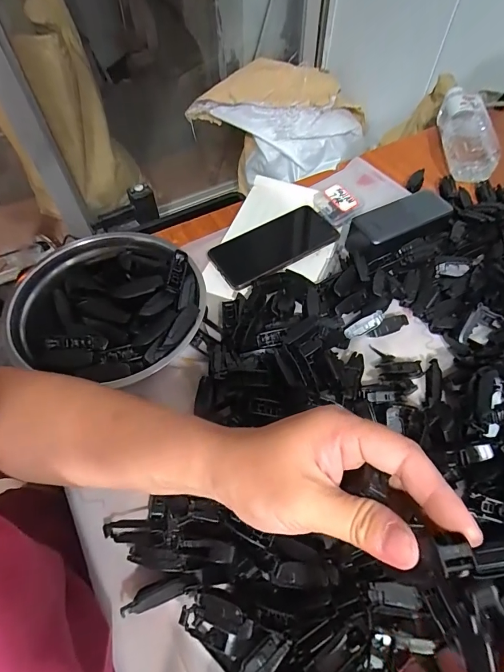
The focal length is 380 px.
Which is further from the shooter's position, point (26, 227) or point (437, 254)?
point (26, 227)

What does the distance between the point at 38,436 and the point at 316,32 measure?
1.229m

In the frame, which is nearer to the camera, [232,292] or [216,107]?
[232,292]

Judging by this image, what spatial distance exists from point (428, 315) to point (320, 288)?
5.06 inches

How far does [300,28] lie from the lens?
3.442 ft

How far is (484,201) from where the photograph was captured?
0.541 meters

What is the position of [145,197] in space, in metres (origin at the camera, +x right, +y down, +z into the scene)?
(-0.324, -0.421, 1.143)

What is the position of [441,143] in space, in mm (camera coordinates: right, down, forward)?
(314, -319, 623)

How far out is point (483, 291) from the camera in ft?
1.447

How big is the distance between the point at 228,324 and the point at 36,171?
42.05 inches

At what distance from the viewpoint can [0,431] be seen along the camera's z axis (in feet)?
0.832

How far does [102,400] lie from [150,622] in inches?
7.23

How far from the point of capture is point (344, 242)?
0.510m

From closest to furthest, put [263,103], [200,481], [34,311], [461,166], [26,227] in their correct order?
[200,481] < [34,311] < [461,166] < [263,103] < [26,227]

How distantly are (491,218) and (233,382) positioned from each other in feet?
1.335

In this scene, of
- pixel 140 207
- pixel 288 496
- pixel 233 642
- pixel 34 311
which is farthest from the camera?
pixel 140 207

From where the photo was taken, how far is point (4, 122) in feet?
3.235

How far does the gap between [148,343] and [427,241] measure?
0.361 metres

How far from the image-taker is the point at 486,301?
1.443ft

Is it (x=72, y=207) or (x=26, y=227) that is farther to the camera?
(x=26, y=227)

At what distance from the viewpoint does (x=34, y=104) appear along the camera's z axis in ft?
3.299

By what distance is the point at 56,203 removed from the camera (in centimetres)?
125.4

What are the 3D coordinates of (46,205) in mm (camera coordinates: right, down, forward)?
(-702, -446, 1285)
